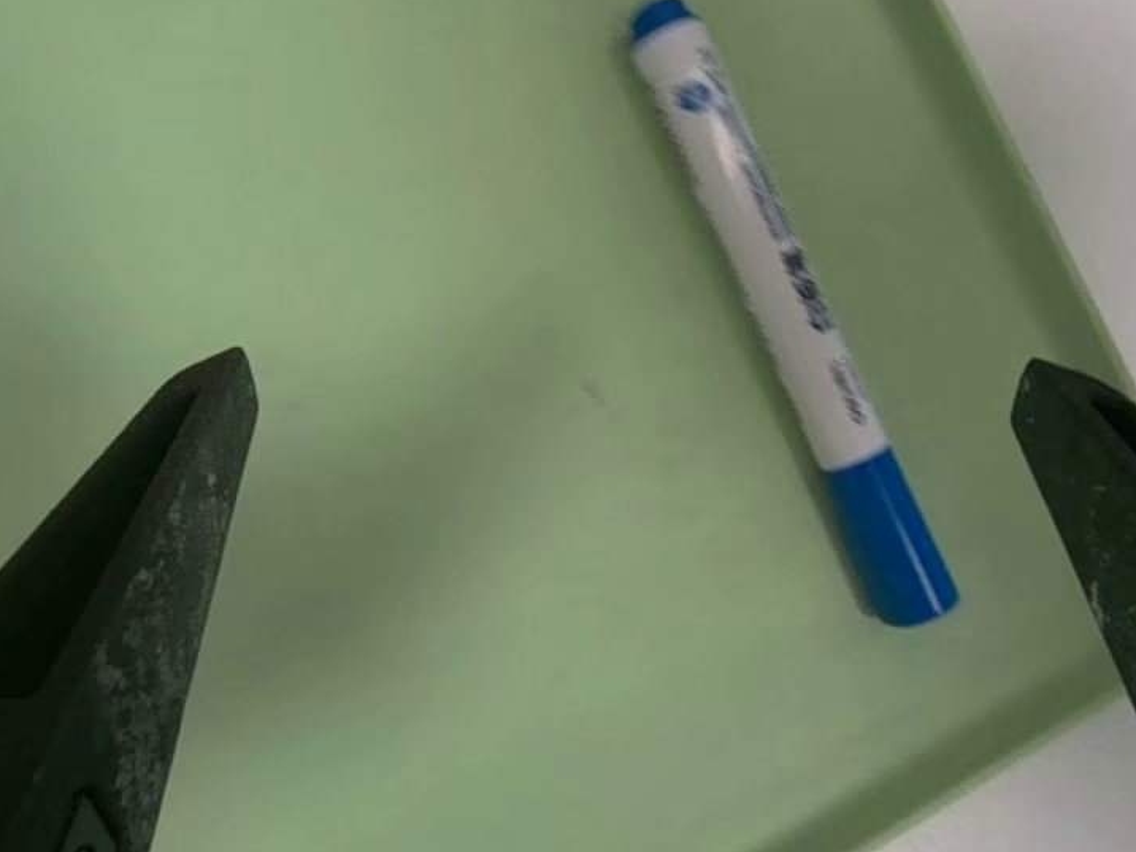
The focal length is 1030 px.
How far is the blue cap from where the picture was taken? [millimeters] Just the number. 219
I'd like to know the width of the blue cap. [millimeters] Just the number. 17
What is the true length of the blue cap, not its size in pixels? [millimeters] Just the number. 38
